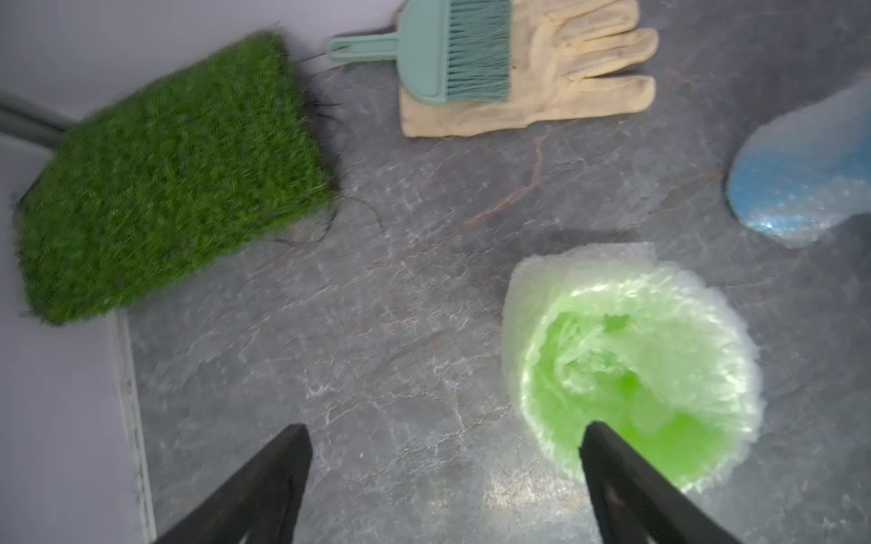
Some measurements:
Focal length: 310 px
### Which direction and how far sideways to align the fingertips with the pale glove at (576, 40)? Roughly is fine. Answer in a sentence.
That's 13cm to the right.

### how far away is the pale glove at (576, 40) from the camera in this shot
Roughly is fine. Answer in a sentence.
It's about 29cm away.

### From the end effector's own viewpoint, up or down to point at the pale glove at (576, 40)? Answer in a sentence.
Move up in the image.

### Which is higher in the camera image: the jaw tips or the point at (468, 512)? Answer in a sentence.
In the camera image, the jaw tips appear higher than the point at (468, 512).

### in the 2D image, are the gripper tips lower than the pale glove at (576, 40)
Yes.

